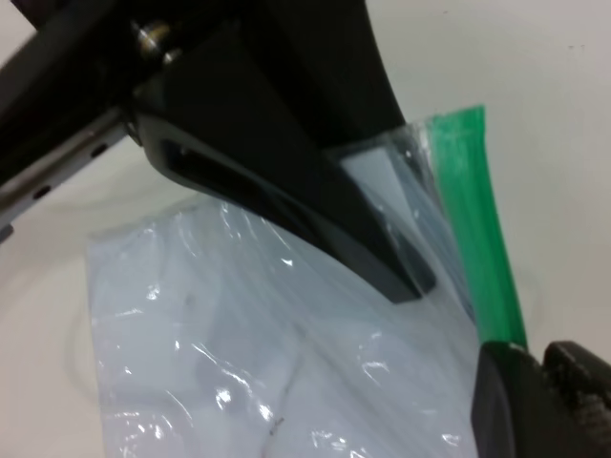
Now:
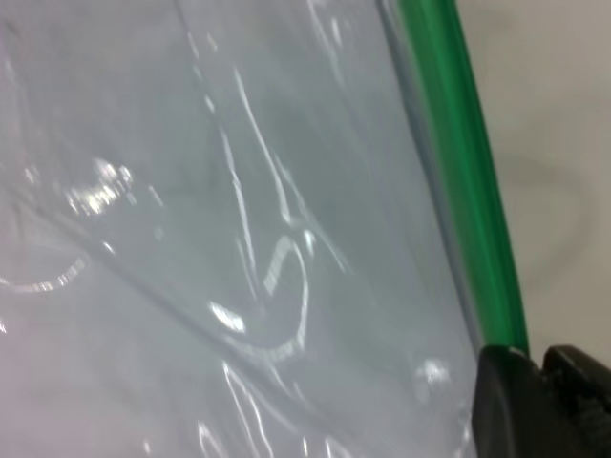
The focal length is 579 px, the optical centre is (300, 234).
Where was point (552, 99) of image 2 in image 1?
out of view
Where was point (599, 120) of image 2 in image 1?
out of view
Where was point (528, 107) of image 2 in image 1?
out of view
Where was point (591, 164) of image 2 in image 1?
out of view
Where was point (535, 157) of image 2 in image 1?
out of view
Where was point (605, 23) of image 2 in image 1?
out of view
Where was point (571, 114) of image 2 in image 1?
out of view
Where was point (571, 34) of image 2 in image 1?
out of view
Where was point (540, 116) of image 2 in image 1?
out of view
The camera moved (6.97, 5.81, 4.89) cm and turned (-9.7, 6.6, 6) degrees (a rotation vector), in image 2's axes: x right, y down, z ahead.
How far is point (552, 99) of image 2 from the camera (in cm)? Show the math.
Match in image 1: out of view, so can't triangulate
Estimated depth: about 19.5 cm
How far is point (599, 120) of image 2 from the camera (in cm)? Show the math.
Match in image 1: out of view, so can't triangulate
Estimated depth: about 19.0 cm
